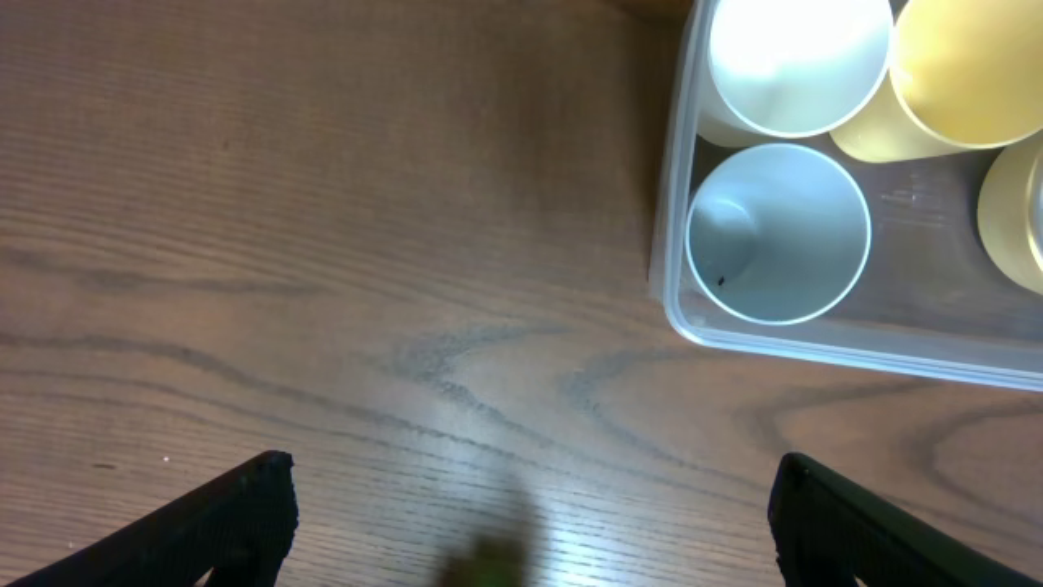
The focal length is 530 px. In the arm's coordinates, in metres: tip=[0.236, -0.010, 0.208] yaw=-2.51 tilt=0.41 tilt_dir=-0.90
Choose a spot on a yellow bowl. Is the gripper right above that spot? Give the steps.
Yellow bowl: pixel (1012, 188)
Going straight down, the gripper lands at: (528, 335)
Offset right in the picture ≈ 0.249 m
Offset up in the picture ≈ 0.084 m
Picture right, in the arm's axes = (cos(yaw), sin(yaw)) = (cos(-2.51), sin(-2.51)) = (-0.807, -0.590)
Picture up, in the arm's axes = (-sin(yaw), cos(yaw)) = (0.590, -0.807)
Move = offset right × picture right + offset up × picture up = 0.249 × (-0.807, -0.590) + 0.084 × (0.590, -0.807) = (-0.151, -0.215) m
Target = tip + move = (0.236, -0.010) + (-0.151, -0.215) = (0.085, -0.225) m
Length of the move = √((-0.151)² + (-0.215)²) = 0.263 m
Lined up (within 0.02 m)? 0.263 ≥ 0.02, so no
